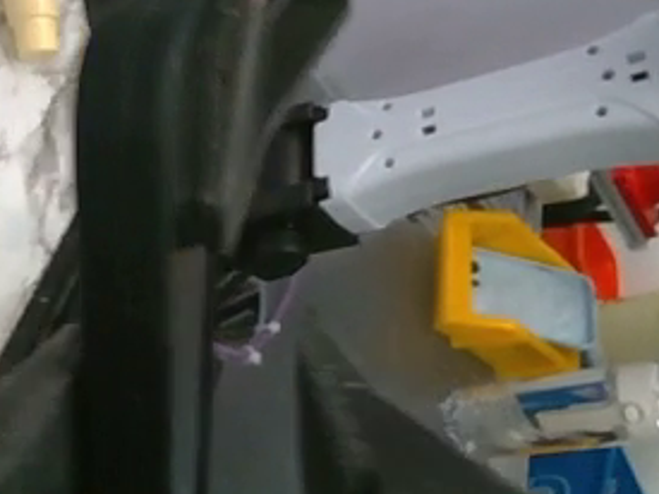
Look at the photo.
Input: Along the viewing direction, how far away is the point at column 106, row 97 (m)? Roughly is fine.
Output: It's 0.10 metres away.
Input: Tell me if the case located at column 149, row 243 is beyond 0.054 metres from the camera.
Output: yes
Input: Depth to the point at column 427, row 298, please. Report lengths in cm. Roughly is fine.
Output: I'd say 92 centimetres.
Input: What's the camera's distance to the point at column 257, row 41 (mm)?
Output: Approximately 155 millimetres.
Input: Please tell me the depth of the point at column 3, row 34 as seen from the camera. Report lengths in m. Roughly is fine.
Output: It's 0.54 metres away.
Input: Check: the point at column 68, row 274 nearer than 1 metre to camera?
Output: yes
